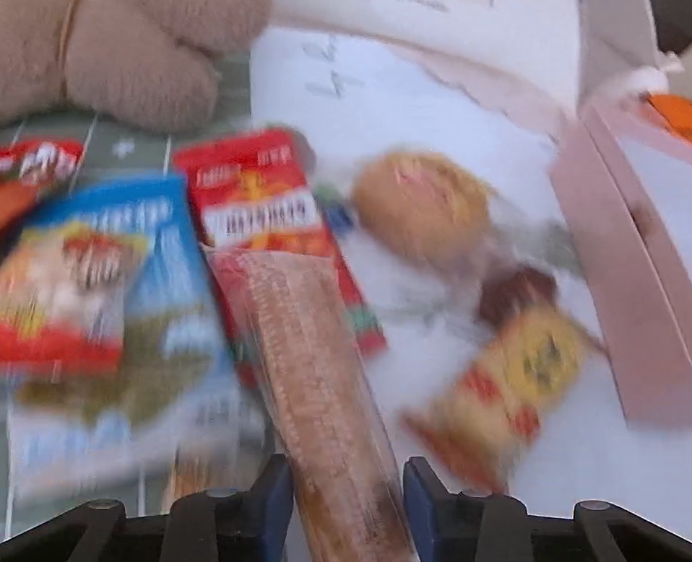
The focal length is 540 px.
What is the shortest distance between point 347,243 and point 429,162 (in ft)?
0.196

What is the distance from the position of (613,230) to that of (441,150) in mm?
129

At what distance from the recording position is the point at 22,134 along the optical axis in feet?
0.933

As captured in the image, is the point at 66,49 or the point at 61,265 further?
the point at 66,49

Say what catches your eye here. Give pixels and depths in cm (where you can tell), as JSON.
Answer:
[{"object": "yellow cracker pack", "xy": [516, 384], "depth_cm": 20.7}, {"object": "brown plush toy", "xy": [89, 37], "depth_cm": 25.4}, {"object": "round bun", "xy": [422, 203], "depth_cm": 25.5}, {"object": "blue packet", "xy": [133, 328], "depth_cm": 19.2}, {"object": "long clear-wrapped biscuit pack", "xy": [328, 413]}]

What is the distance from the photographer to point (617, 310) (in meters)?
0.261

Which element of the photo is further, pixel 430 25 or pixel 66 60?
pixel 430 25

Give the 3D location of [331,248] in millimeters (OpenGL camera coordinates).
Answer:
(-6, 15, -243)

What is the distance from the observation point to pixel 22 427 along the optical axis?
160 mm

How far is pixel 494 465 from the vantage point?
191mm

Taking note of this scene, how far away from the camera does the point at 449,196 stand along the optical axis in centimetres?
26.0

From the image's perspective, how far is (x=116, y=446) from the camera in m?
0.165

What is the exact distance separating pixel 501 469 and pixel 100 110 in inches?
11.13

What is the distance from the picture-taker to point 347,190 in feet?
0.989

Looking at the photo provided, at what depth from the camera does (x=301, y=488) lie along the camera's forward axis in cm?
13.2

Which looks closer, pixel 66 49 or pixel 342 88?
pixel 66 49

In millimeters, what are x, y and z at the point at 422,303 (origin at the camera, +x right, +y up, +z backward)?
(36, -10, -257)

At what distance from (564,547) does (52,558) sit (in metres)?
0.090
